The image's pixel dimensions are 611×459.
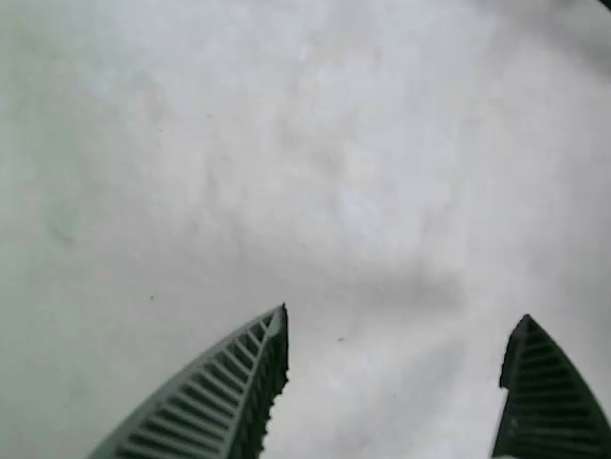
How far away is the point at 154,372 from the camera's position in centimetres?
14.3

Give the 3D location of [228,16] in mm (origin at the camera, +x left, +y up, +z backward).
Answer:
(20, 55, -126)

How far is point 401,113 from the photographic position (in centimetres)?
12.4

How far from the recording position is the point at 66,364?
146mm

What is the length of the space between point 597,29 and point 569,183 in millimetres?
37

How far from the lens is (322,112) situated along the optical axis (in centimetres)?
12.6

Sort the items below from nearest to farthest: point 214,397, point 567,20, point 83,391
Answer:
point 214,397 < point 567,20 < point 83,391

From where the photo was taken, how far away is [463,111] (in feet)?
0.400

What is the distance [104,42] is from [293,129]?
56mm

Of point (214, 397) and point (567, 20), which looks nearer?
point (214, 397)

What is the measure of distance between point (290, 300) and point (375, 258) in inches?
1.05

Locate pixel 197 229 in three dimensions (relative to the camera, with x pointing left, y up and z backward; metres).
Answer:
(0.030, 0.000, -0.135)

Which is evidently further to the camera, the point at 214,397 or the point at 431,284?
the point at 431,284

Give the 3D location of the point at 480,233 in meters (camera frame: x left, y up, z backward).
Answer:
(-0.046, -0.001, -0.126)

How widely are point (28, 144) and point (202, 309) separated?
67mm

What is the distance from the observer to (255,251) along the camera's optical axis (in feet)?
0.440

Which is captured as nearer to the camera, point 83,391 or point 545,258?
point 545,258

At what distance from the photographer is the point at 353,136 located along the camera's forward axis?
12.6 cm

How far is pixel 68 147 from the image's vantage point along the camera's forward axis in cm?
13.6

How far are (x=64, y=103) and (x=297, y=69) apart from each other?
0.065 meters

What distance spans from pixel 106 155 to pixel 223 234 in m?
0.039

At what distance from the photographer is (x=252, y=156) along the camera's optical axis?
13.0 cm

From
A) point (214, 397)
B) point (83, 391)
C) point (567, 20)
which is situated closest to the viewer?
point (214, 397)
